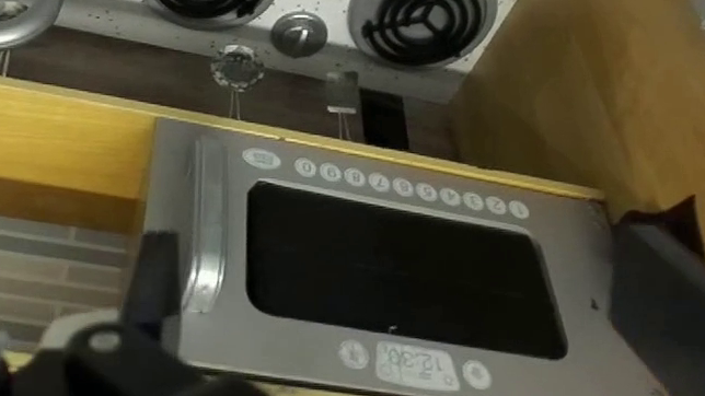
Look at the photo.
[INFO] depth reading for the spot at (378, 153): 21.6 inches
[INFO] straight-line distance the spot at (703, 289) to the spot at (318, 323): 12.9 inches
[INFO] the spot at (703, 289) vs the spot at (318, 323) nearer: The spot at (703, 289)
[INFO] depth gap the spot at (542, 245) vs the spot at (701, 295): 16.1 inches
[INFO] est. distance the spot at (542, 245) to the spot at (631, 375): 3.7 inches
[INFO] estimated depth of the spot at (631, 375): 19.7 inches
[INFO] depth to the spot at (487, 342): 19.0 inches
